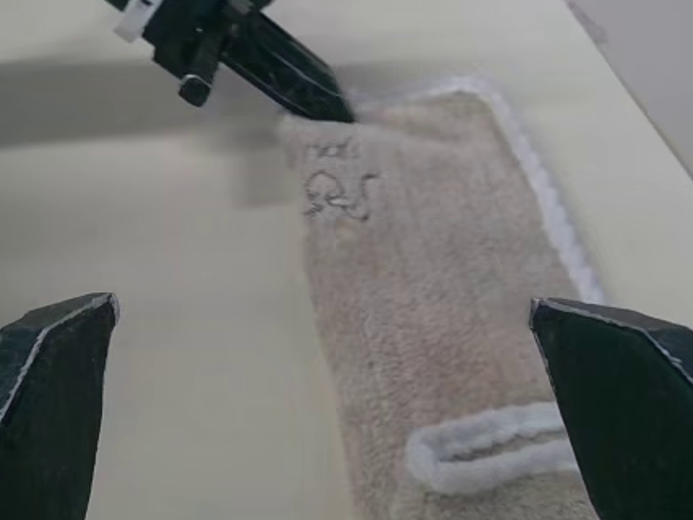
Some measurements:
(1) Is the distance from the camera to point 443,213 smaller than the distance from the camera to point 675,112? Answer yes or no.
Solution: Yes
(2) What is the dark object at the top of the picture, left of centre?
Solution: It appears to be part of a black robotic arm or gripper.
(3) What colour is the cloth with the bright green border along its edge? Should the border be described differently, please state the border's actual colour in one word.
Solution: White
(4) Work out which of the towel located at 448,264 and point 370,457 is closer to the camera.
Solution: Point 370,457
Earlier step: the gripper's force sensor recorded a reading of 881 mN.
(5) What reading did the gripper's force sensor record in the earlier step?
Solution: 881 mN
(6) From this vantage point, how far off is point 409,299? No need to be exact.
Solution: Roughly 10 inches
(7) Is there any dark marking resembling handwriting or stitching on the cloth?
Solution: Yes, there is dark marking of that kind near one corner of the cloth.
